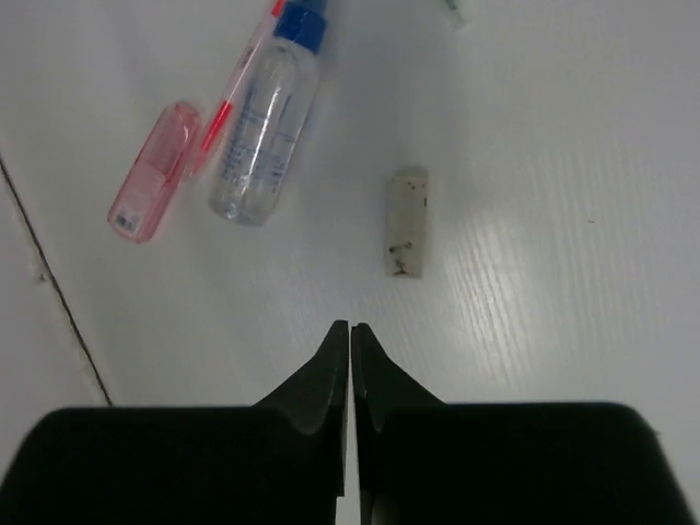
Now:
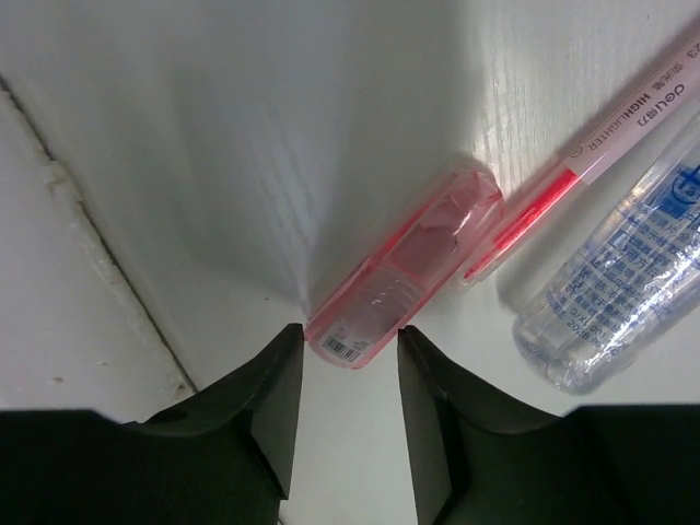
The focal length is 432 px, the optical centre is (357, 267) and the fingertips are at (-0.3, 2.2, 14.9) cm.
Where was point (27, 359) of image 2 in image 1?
out of view
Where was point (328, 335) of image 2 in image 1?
[117, 213]
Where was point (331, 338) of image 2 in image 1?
[119, 215]
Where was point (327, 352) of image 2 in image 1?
[118, 226]
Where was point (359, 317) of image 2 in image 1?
[131, 198]
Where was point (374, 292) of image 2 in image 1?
[137, 180]
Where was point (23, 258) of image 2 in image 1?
out of view
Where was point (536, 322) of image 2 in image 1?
[219, 188]
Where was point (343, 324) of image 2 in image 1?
[124, 203]
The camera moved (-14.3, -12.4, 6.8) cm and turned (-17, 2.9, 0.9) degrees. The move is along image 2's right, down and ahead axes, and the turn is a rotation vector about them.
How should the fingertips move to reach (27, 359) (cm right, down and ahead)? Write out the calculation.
Same point in image 1: out of view, so can't triangulate
Depth ~ 18.2 cm
Right of the camera ~ -14.1 cm
Down from the camera ~ 3.9 cm
From the fingertips = (right, down, depth) - fingertips = (-14.1, 3.9, 18.2) - (-0.3, 2.2, 14.9) = (-13.8, 1.7, 3.3) cm
Between the fingers? no
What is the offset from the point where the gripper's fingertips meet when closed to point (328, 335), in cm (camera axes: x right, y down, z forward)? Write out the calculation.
Same point in image 1: (117, 213)
Lens distortion: small
With the camera's turn undone = (117, 213) rotated by (17, -2.9, -0.9) degrees = (63, 74)
Parallax in x = 63 - 328 = -265 px
Pixels from centre = 63 - 357 = -294 px
Depth = (focal length * move right - pixels from centre * move ahead) / parallax = (432 * (-14.3) - (-294) * 6.8) / (-265) = (-6177.6 - (-1999.2)) / (-265) = -4178.4 / (-265) = 15.8 cm
Right of the camera = (x - centre x) * depth / focal length = (328 - 357) * 15.8 / 432 = -1.1 cm
Down from the camera = (y - centre y) * depth / focal length = (335 - 267) * 15.8 / 432 = 2.5 cm
From the fingertips = (right, down, depth) - fingertips = (-1.1, 2.5, 15.8) - (-0.3, 2.2, 14.9) = (-0.8, 0.3, 0.9) cm
Between the fingers? yes
